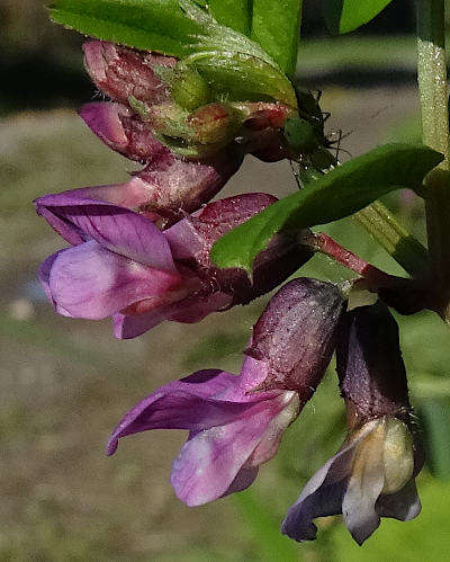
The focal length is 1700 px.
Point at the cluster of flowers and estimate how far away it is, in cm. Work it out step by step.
Position in the image: (185, 284)
Endpoints: (87, 44), (370, 531)
Size in pixels = √((370 − 87)² + (531 − 44)²) = 563 px
Actual size ≈ 2.9 cm
Depth = focal length × actual size ÷ size in pixels = 1700 × 2.9 ÷ 563 = 8.8 cm
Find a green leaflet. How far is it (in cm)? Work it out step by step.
Position in the image: (329, 198)
Endpoints: (212, 257), (430, 149)
Size in pixels = √((430 − 212)² + (257 − 149)²) = 243 px
Actual size ≈ 1.1 cm
Depth = focal length × actual size ÷ size in pixels = 1700 × 1.1 ÷ 243 = 7.7 cm
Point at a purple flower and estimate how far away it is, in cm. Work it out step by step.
Position in the image: (152, 261)
Endpoints: (44, 261), (303, 261)
Size in pixels = 303 − 44 = 259 px
Actual size ≈ 1.3 cm
Depth = focal length × actual size ÷ size in pixels = 1700 × 1.3 ÷ 259 = 8.5 cm
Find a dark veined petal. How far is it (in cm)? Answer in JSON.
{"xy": [106, 228], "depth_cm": 8.4}
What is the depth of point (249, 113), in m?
0.084
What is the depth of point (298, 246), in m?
0.086
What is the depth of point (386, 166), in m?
0.076
